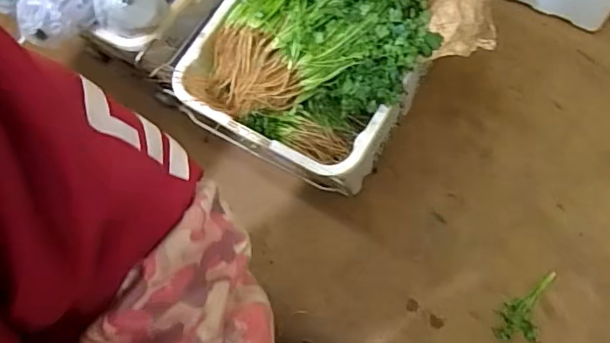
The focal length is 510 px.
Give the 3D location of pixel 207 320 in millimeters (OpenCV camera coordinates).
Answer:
(-57, 90, 323)

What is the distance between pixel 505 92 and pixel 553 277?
53.9 cm

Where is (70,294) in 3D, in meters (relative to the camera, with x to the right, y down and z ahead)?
(-0.125, 0.067, 0.301)

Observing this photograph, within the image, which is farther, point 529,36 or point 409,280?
point 529,36

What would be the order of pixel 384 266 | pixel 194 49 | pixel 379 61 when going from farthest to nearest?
pixel 384 266 → pixel 194 49 → pixel 379 61

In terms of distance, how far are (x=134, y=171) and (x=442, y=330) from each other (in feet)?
3.80

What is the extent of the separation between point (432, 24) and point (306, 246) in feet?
2.25

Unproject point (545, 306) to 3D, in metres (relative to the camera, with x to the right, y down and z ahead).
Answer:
(0.605, 0.343, 1.240)

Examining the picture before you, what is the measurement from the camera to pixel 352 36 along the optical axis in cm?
107.8

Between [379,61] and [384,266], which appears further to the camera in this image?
[384,266]

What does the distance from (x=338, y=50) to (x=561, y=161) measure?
73.3 centimetres

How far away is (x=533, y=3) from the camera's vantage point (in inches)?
57.32

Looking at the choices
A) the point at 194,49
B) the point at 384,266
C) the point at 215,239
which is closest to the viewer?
the point at 215,239

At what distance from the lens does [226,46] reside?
1183 millimetres

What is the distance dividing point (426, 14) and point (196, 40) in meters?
0.54

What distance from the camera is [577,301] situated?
1231mm

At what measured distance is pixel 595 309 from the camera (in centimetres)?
122.2

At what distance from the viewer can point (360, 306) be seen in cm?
135.1

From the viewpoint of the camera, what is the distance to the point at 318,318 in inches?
53.87

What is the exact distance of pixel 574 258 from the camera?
1258 mm

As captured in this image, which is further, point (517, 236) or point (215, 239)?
point (517, 236)

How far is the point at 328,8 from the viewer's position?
1061 mm

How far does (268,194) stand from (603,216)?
0.91 meters
